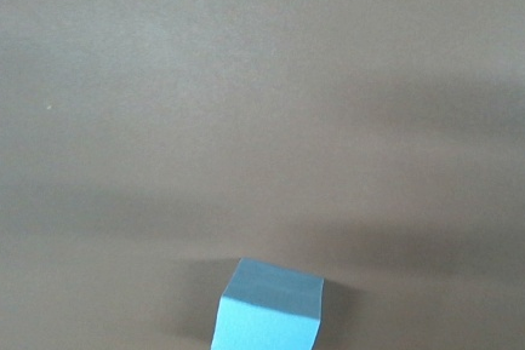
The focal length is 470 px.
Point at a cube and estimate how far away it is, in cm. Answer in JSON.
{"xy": [262, 328], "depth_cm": 27.4}
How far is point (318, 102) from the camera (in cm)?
29.8
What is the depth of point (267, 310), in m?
0.27
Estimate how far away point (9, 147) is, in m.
0.31
